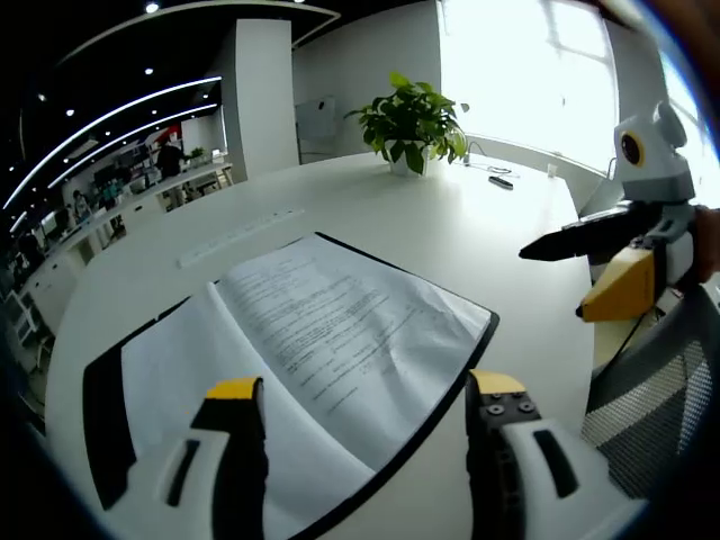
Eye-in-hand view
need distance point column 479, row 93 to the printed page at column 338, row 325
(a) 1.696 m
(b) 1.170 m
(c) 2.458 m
(c)

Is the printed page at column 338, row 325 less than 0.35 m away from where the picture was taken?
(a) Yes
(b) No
(a)

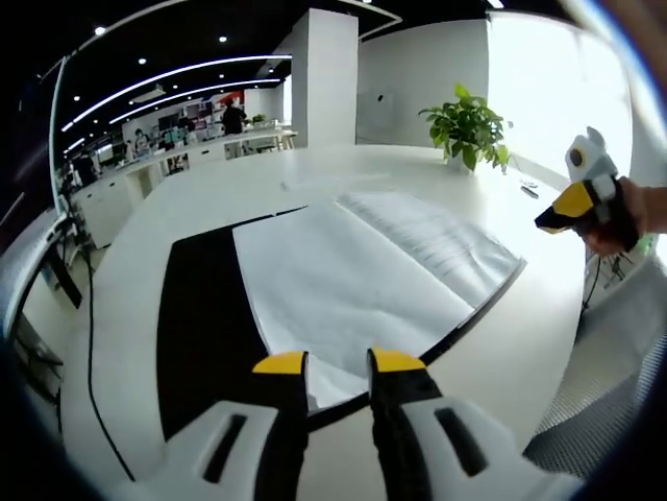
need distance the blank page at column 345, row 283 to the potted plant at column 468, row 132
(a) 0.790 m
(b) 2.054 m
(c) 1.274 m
(a)

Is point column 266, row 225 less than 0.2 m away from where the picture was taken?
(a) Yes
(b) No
(b)

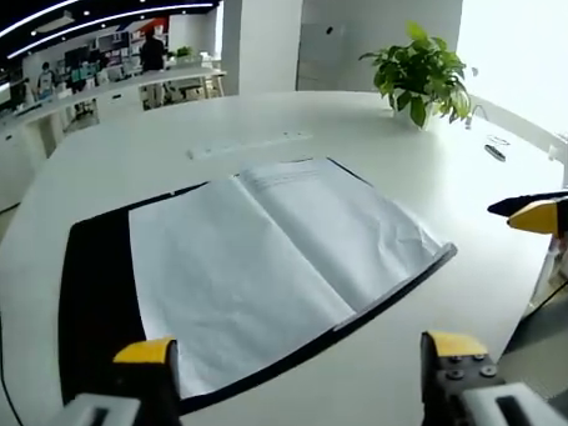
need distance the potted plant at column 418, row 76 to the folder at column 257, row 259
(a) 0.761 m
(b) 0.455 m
(a)

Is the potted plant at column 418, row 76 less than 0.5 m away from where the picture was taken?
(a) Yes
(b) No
(b)

